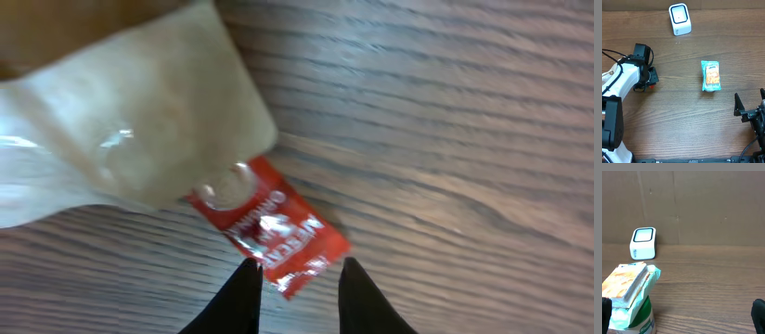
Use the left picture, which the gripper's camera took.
the small red sachet near (274, 228) offset from gripper (L/R): 0.7 centimetres left
the small red sachet near (274, 228) axial distance ahead of gripper: 1.6 centimetres
